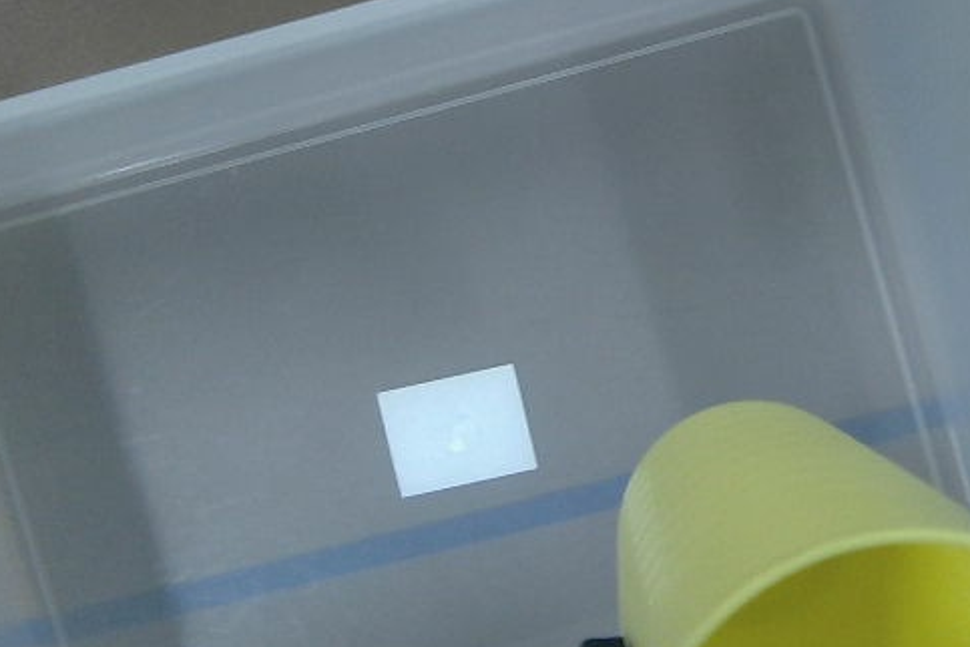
Prompt: How wide do my fingers need to spread to hold the white label? I need it in millimeters. Roughly is fine.
Response: 46

Prompt: Along the viewing direction, how far away is the white label? I need it in millimeters. Roughly is fine.
Response: 303

